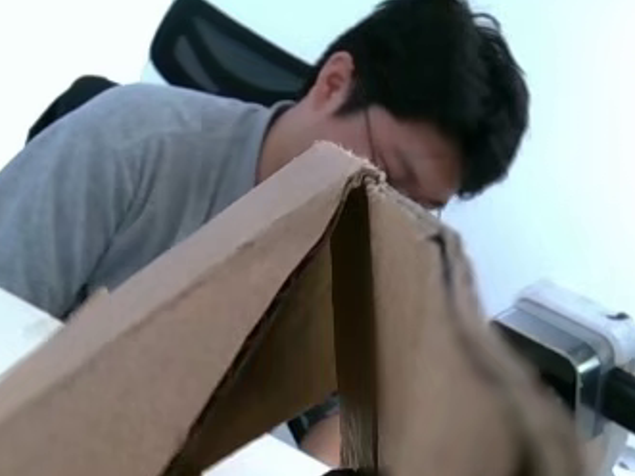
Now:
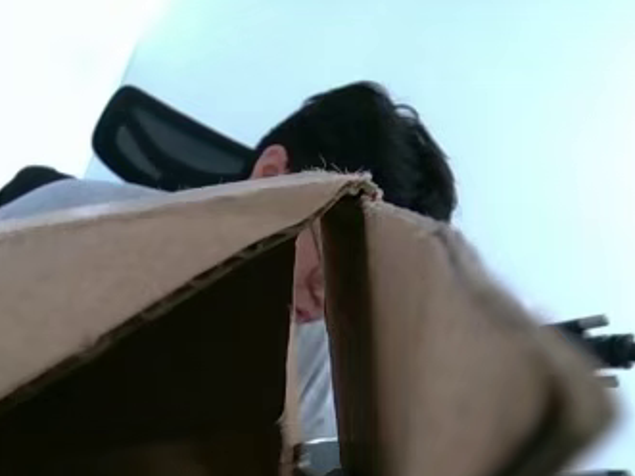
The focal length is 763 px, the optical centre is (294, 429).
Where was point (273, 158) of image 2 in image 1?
[338, 65]
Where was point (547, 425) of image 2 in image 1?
on the gripper
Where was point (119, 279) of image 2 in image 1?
moved
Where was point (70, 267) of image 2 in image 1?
moved
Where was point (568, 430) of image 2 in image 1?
on the gripper
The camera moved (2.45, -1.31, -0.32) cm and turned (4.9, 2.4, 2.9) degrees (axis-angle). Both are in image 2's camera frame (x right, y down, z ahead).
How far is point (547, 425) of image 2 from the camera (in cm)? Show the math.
In image 1: it moves with the camera, so can't triangulate
Estimated depth: about 4.6 cm
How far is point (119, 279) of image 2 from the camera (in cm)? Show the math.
In image 1: it moved, so can't triangulate
Estimated depth: about 5.6 cm
